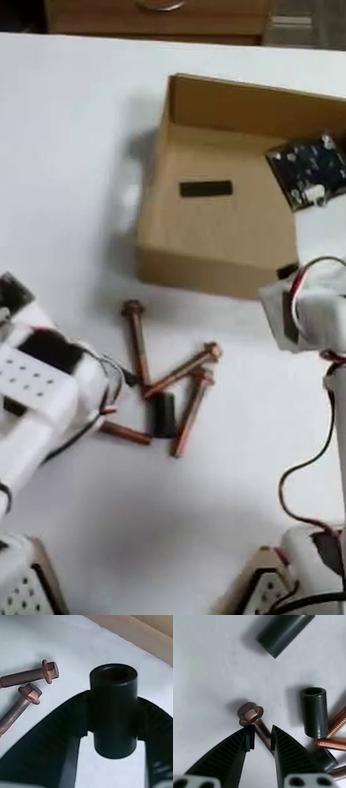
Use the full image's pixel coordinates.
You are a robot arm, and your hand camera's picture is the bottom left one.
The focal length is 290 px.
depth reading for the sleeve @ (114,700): 4.7 in.
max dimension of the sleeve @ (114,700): 1.7 in.
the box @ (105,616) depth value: 8.5 in.
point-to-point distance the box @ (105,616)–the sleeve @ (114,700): 4.3 in.
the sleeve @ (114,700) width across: 0.8 in.
